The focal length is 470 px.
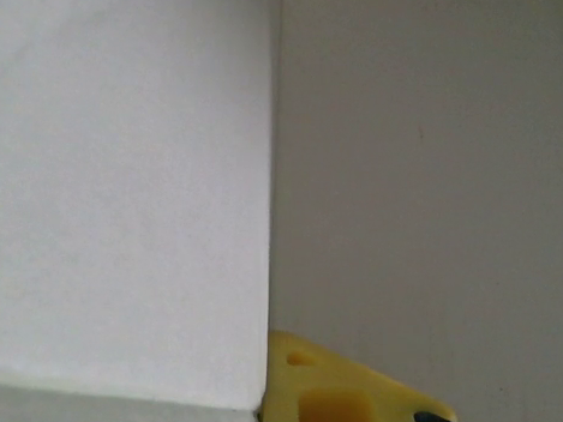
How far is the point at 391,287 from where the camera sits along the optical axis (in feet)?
0.378

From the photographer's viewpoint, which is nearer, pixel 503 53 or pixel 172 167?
pixel 172 167

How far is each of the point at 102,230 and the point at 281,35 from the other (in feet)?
0.342

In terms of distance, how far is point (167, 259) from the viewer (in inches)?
2.74

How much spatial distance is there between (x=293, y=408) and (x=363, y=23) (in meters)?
0.124

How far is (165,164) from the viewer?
0.075 metres

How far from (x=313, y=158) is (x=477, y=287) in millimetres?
52

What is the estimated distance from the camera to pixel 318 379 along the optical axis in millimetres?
73

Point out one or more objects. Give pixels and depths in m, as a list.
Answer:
- upright panel (61, 143): 0.062 m

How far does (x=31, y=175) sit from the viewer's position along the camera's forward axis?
0.058m

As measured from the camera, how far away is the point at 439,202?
4.90 inches

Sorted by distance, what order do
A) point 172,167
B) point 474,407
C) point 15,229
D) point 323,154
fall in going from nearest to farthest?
point 15,229 < point 172,167 < point 474,407 < point 323,154

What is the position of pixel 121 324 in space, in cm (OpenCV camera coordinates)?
(-2.1, 1.5, 6.1)

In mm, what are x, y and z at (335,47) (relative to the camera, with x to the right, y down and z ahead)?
(17, -51, 146)

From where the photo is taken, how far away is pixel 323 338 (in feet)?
0.363

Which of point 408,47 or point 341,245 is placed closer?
point 341,245

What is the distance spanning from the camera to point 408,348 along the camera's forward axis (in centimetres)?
11.0

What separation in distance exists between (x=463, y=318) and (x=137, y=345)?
0.262 feet
